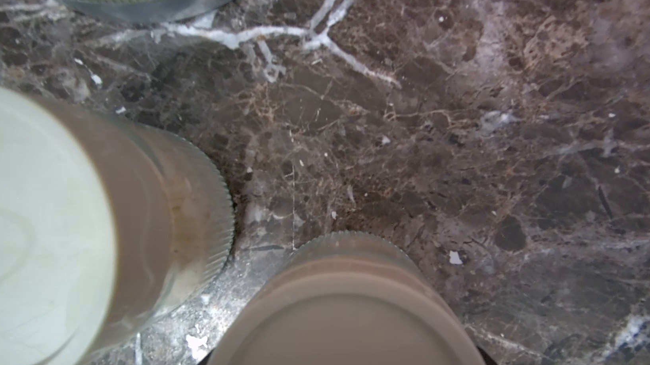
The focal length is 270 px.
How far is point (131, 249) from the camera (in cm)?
7.2
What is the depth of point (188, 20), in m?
0.14
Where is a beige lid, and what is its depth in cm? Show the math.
Location: (344, 355)
Edges: (217, 347), (475, 347)
Size in pixels = 475 − 217 = 258 px
True size ≈ 6.3 cm
Distance = focal length × true size ÷ size in pixels = 270 × 6.3 ÷ 258 = 6.6 cm
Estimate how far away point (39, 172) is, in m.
0.07
